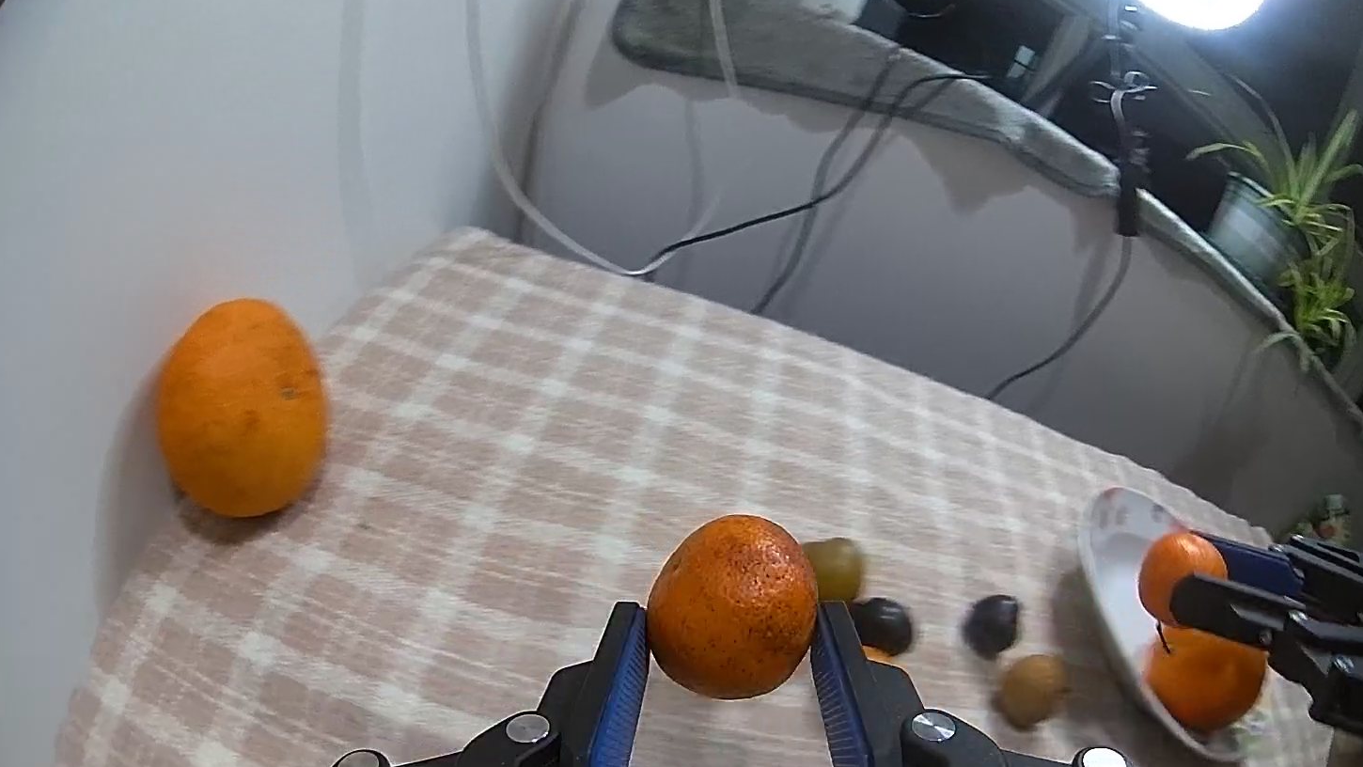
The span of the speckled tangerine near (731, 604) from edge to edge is 1.4 inches.
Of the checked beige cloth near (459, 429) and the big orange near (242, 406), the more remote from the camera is the checked beige cloth.
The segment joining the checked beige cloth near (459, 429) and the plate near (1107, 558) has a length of 13.0 inches.
